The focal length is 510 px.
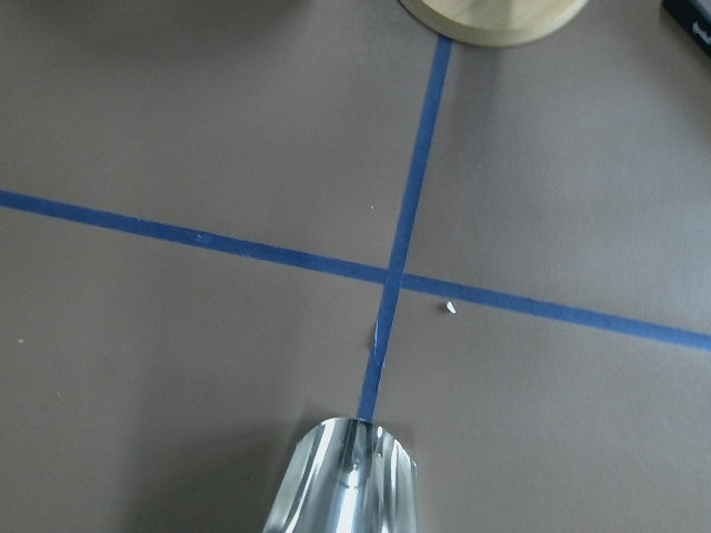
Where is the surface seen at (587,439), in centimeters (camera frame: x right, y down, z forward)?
(14.5, 11.0, 32.2)

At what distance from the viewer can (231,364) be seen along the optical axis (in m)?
0.32

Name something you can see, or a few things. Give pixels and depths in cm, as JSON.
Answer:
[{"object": "metal scoop", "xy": [347, 476], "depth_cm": 30.2}]

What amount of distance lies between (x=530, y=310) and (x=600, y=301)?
0.04 meters

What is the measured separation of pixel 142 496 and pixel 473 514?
20.3 centimetres

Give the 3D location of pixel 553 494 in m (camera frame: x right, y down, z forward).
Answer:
(0.123, 0.144, 0.320)

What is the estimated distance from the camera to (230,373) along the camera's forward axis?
12.46 inches

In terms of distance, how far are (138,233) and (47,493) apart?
16.6 cm

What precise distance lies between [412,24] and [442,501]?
0.989 feet

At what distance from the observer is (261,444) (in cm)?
31.5

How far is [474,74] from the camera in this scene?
0.33m

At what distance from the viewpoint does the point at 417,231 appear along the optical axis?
324 mm

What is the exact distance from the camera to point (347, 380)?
31.9 cm

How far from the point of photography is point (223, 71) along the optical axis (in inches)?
12.77

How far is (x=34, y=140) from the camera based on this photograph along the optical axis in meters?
0.32
